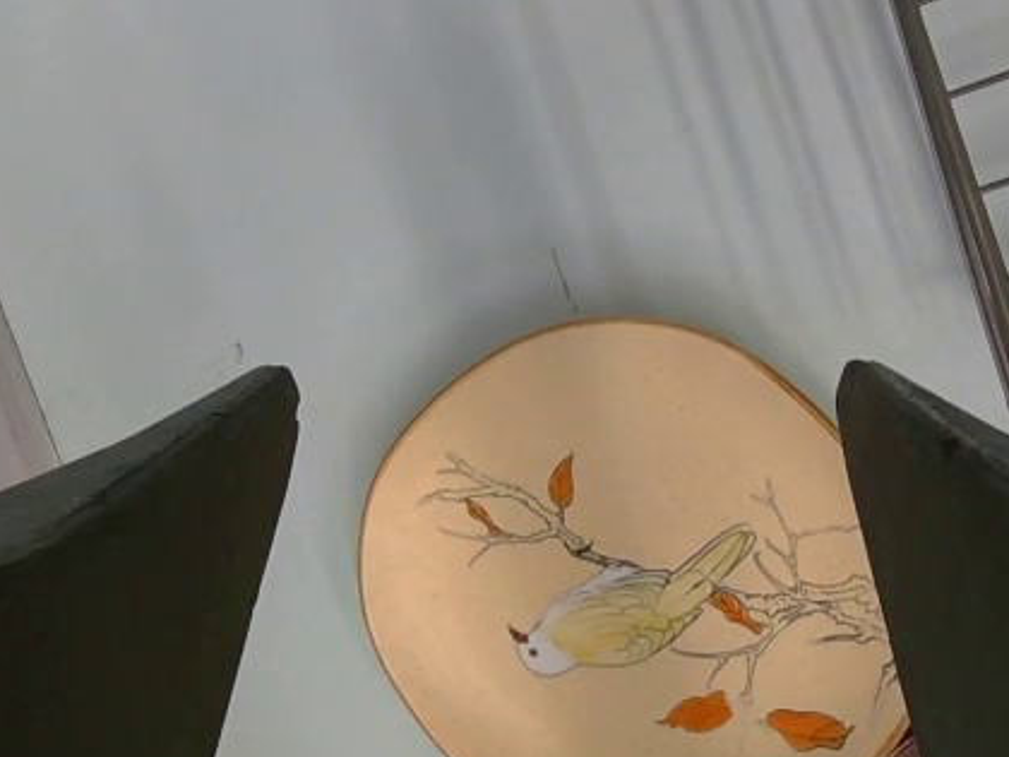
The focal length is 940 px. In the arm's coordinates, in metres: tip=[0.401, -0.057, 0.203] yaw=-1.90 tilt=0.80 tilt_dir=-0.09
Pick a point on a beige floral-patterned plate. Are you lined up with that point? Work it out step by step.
Beige floral-patterned plate: at (623, 609)
Going straight down, the gripper lands at: (694, 265)
Error right in the picture ≈ -0.025 m
Error up in the picture ≈ -0.130 m
Picture right, in the arm's axes = (cos(yaw), sin(yaw)) = (cos(-1.90), sin(-1.90)) = (-0.323, -0.946)
Picture up, in the arm's axes = (-sin(yaw), cos(yaw)) = (0.946, -0.323)
Move = error right * picture right + error up * picture up = -0.025 * (-0.323, -0.946) + (-0.130) * (0.946, -0.323) = (-0.115, 0.066) m
New position = tip + move = (0.401, -0.057) + (-0.115, 0.066) = (0.286, 0.009) m
Distance to move = sqrt((-0.115)^2 + 0.066^2) = 0.133 m
Lined up (within 0.02 m)? 0.133 >= 0.02, so no
